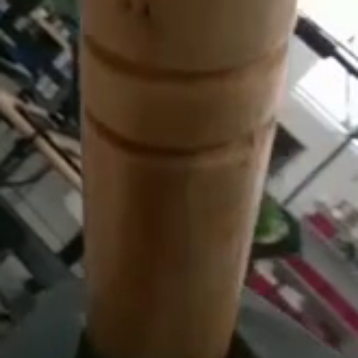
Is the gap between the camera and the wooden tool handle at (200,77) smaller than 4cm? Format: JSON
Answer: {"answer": false}
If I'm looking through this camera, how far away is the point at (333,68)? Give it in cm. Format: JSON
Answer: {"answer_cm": 431.2}
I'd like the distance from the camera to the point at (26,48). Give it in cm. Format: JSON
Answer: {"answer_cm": 296.4}
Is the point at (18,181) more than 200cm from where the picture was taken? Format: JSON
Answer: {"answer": true}
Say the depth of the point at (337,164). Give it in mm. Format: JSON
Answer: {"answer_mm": 4333}
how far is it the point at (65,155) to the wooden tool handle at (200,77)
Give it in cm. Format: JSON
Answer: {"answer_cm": 267.3}
